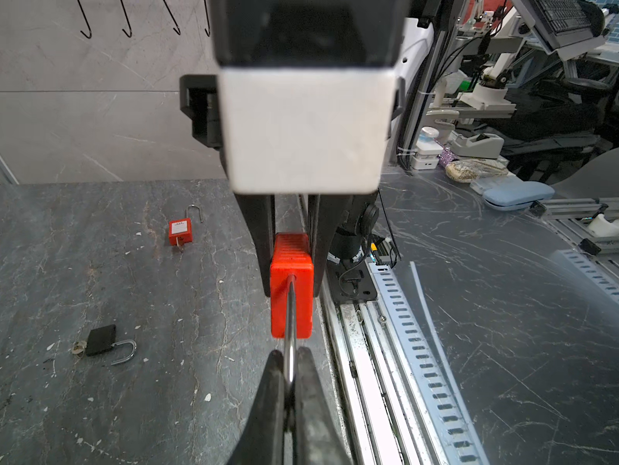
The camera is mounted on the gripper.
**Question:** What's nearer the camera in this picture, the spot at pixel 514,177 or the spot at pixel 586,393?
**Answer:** the spot at pixel 586,393

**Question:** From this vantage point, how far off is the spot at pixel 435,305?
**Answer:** 16.7 inches

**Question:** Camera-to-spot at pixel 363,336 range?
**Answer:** 15.1 inches

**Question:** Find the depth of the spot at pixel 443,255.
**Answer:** 19.7 inches

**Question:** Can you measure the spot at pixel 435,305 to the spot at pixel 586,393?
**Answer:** 7.0 inches

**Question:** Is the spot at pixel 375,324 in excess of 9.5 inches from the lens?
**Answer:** yes

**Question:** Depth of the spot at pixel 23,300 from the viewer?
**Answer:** 14.4 inches

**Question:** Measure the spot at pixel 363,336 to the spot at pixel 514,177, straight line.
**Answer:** 23.5 inches

